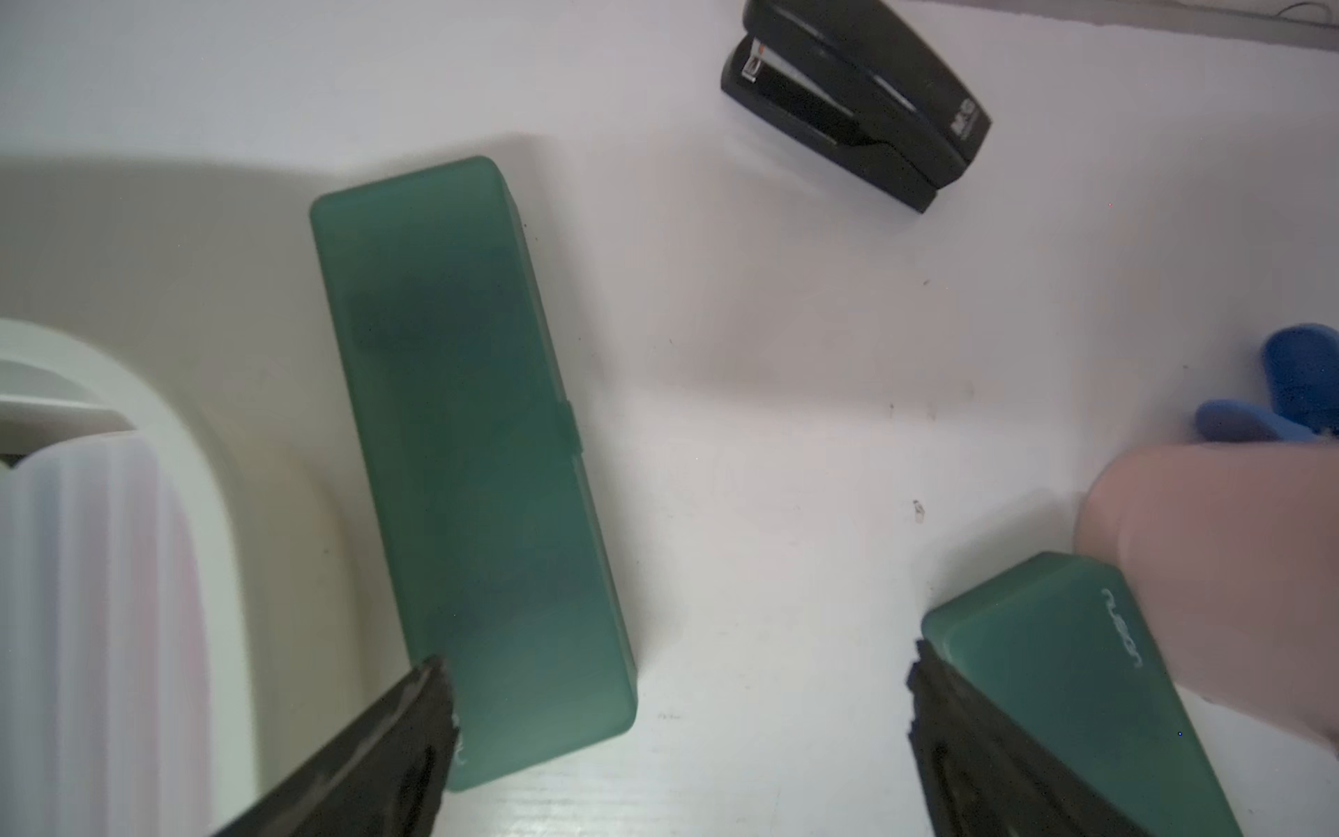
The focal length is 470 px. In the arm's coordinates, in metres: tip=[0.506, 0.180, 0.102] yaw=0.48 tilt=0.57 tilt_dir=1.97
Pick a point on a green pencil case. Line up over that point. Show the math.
Green pencil case: pixel (464, 464)
Where the gripper would land: (661, 584)
Offset right in the image: about -0.070 m
Offset up in the image: about 0.042 m
Image right, in the arm's axes = (cos(yaw), sin(yaw)) = (cos(0.48), sin(0.48)) = (0.887, 0.462)
Image up, in the arm's axes = (-sin(yaw), cos(yaw)) = (-0.462, 0.887)
Move = offset right * image right + offset up * image up = -0.070 * (0.887, 0.462) + 0.042 * (-0.462, 0.887) = (-0.081, 0.005) m
New position = tip + move = (0.506, 0.180) + (-0.081, 0.005) = (0.425, 0.185) m
Length of the move = sqrt((-0.081)^2 + 0.005^2) = 0.081 m
Already lined up (within 0.02 m)? 0.081 >= 0.02, so no
